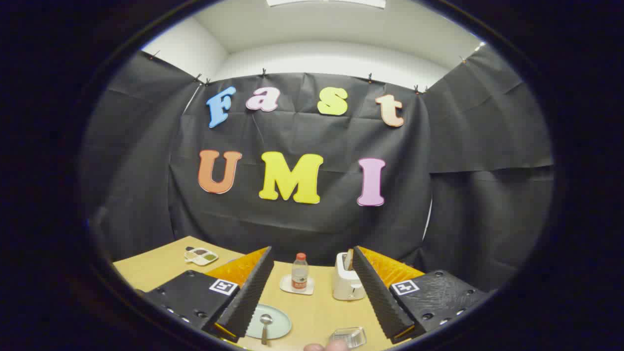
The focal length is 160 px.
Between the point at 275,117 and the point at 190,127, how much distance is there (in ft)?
2.22

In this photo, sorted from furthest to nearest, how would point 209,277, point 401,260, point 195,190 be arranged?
point 195,190
point 401,260
point 209,277

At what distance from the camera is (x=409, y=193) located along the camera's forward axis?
810 millimetres

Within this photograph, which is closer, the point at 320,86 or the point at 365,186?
the point at 365,186

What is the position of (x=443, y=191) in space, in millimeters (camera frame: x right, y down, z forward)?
(756, 102, 685)

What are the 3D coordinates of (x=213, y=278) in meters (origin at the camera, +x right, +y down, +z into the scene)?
(-0.062, 0.073, 0.063)

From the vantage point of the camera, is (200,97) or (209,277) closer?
(209,277)

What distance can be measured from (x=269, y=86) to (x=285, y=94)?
16.5cm

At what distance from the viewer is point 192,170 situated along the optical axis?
0.85m

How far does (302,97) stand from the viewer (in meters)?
0.96

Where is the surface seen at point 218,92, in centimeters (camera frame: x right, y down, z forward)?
(-75.5, -76.8, 95.0)

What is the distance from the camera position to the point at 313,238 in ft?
2.69

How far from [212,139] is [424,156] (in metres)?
1.39

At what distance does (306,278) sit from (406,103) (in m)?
1.32

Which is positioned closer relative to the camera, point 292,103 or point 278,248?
point 278,248

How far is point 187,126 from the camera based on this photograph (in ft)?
2.85

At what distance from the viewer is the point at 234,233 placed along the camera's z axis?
2.703ft

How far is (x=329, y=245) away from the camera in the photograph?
81.4 centimetres

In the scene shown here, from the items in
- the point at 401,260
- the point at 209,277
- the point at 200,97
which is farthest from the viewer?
the point at 200,97

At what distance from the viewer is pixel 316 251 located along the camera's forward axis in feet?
2.66

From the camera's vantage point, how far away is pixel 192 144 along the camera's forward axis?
0.87 m

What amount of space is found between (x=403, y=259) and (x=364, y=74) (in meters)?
1.56

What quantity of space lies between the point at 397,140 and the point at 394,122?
149mm
